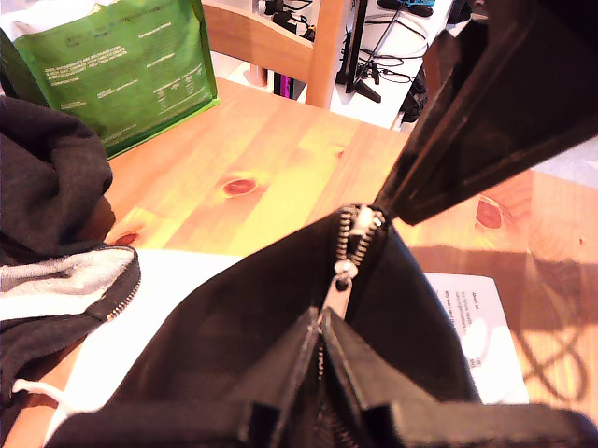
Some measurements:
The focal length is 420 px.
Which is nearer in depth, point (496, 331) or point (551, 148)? point (551, 148)
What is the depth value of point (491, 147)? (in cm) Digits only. 13.4
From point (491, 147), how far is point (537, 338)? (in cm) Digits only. 24.2
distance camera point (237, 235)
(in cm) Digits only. 36.2
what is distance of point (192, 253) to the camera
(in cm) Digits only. 34.7
